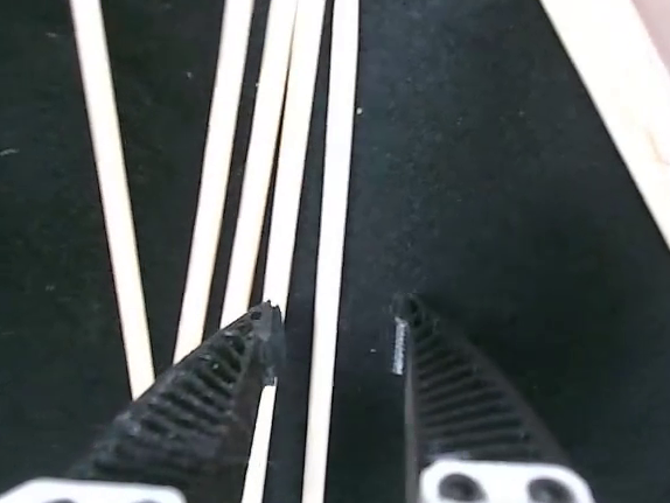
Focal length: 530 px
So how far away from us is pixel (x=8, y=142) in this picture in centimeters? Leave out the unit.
12.4
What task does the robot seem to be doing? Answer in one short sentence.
It seems to be reaching down to pick up one of the thin pale sticks.
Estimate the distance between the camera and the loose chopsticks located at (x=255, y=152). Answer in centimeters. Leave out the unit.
12.7
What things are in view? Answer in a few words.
Thin pale sticks, a wider pale object, dark surface, gripper fingers
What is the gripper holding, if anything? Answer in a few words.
Nothing; its fingers are open
